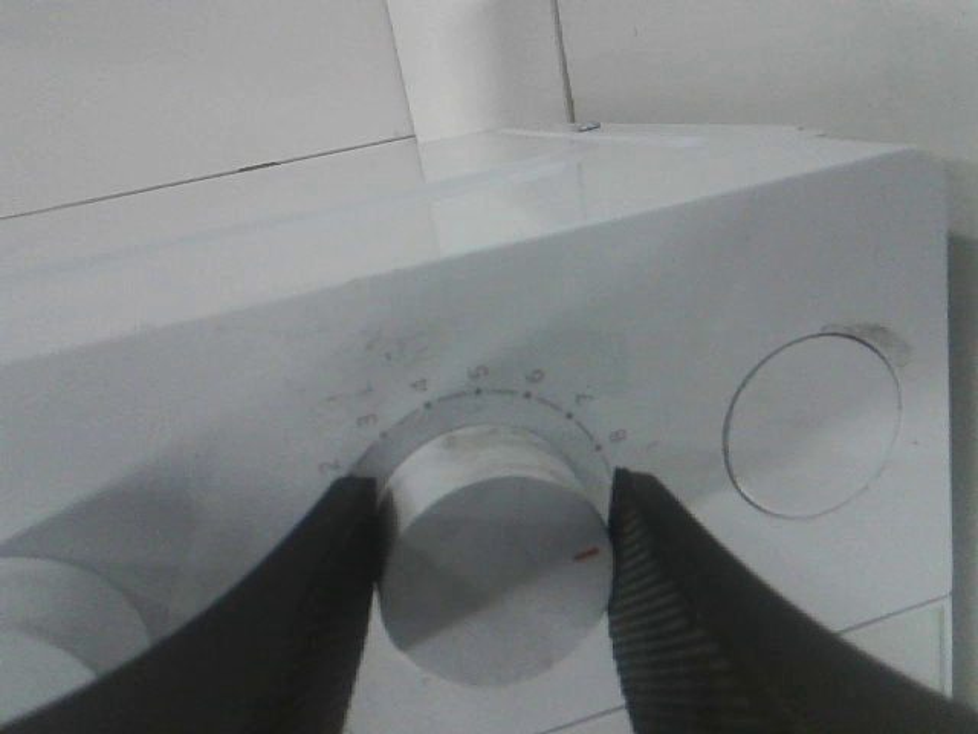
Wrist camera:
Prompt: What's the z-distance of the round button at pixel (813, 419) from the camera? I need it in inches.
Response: 5.7 inches

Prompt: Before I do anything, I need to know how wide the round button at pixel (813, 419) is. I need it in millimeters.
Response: 36 millimeters

